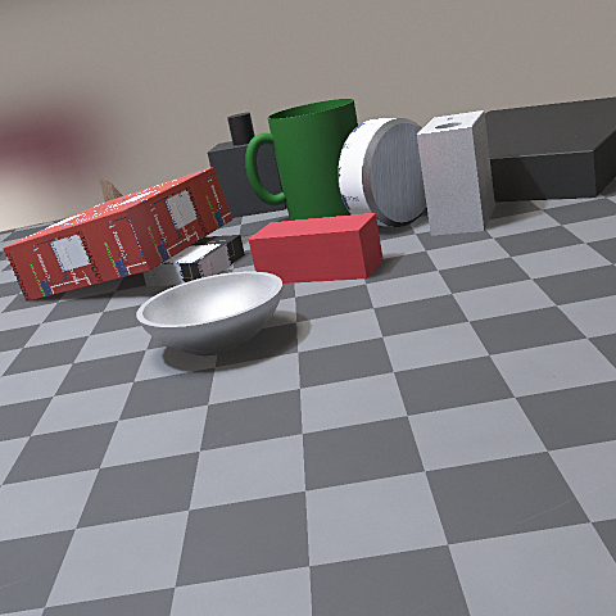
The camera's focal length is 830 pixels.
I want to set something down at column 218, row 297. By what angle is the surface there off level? about 52°
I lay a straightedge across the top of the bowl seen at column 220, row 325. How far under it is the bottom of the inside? about 2 cm
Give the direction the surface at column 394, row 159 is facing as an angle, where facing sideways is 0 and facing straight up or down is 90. about 0°
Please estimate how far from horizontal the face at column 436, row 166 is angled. about 90°
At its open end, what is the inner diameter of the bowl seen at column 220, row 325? about 8 cm
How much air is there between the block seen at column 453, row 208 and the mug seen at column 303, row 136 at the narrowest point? about 8 cm
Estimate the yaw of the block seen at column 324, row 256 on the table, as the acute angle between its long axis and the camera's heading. about 65°
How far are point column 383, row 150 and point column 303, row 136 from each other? about 9 cm
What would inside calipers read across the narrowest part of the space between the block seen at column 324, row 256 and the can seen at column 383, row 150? about 5 cm
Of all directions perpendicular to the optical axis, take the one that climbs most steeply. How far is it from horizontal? about 70°
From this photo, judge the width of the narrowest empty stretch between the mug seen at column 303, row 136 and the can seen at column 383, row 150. about 4 cm
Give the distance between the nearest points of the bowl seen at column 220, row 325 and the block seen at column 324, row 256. about 6 cm
